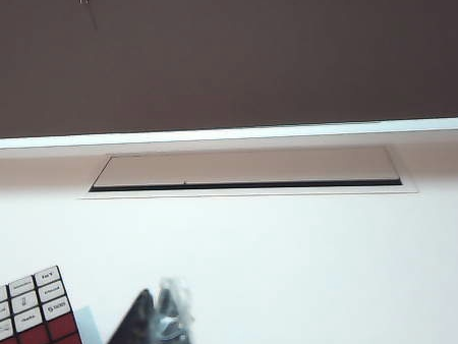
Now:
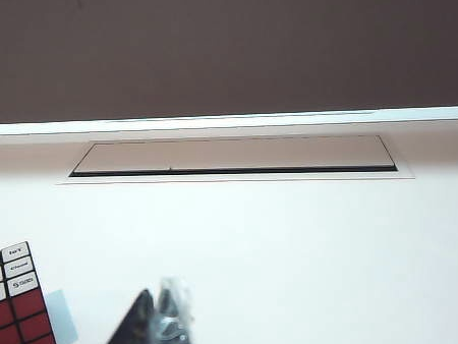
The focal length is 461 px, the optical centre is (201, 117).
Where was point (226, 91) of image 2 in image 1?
[236, 105]
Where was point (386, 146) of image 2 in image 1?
[391, 157]
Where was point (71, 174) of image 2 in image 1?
[91, 189]
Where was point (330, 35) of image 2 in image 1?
[335, 51]
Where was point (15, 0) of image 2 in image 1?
[33, 22]
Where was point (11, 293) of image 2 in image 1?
[47, 317]
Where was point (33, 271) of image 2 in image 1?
[64, 295]
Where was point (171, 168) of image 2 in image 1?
[185, 182]
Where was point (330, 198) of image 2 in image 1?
[337, 214]
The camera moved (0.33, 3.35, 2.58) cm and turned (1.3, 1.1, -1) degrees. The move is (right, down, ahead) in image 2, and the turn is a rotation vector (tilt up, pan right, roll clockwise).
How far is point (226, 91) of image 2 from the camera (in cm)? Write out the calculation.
In image 1: (236, 105)
Lens distortion: small
With the camera's turn undone = (236, 105) rotated by (-1.3, -1.1, 1) degrees = (227, 116)
Parallax in y = 116 − 91 = 25 px
Pixels from centre = 116 − 117 = -1 px
Depth = (focal length × move down − pixels from centre × move ahead) ÷ parallax = (461 × 3.35 − (-1) × 2.58) ÷ 25 = (1544.35 − (-2.58)) ÷ 25 = 1546.93 ÷ 25 = 61.9 cm
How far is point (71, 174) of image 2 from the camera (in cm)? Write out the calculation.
In image 1: (91, 189)
Lens distortion: small
With the camera's turn undone = (91, 189) rotated by (-1.3, -1.1, 1) degrees = (80, 198)
Parallax in y = 198 − 174 = 24 px
Pixels from centre = 198 − 117 = 81 px
Depth = (focal length × move down − pixels from centre × move ahead) ÷ parallax = (461 × 3.35 − 81 × 2.58) ÷ 24 = (1544.35 − 208.98) ÷ 24 = 1335.37 ÷ 24 = 55.6 cm
